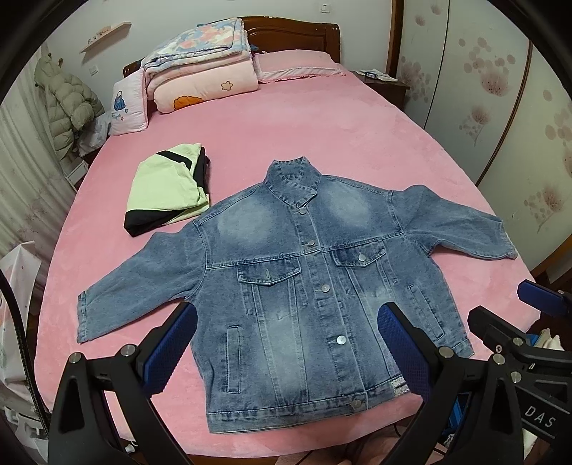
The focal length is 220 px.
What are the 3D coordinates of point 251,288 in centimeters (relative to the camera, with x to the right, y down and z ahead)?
(-6.5, 9.1, 42.9)

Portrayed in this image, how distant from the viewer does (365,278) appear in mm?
429

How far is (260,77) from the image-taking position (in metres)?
1.141

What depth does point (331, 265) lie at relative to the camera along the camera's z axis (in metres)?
0.450

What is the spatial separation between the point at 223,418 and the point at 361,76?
210.1cm

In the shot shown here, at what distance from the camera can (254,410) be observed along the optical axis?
29.4 centimetres

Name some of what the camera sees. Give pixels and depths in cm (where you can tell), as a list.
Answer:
- blue denim jacket [286, 279]: 43.6 cm
- puffer coat [68, 104]
- nightstand [382, 82]: 126.8 cm

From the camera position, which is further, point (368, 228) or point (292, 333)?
point (368, 228)

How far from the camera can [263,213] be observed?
0.539m

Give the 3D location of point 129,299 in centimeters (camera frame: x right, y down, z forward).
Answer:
(-37.1, 13.5, 42.4)

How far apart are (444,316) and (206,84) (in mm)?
1418

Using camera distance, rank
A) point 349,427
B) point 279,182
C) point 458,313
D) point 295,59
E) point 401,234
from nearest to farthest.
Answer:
point 349,427 → point 458,313 → point 401,234 → point 279,182 → point 295,59

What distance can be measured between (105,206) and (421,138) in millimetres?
1314

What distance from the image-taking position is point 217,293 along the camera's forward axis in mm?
421

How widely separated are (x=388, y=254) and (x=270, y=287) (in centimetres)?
26.9

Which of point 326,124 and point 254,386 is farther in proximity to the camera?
point 326,124

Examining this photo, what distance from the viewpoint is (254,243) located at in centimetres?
49.1

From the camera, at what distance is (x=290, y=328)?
37.6 cm
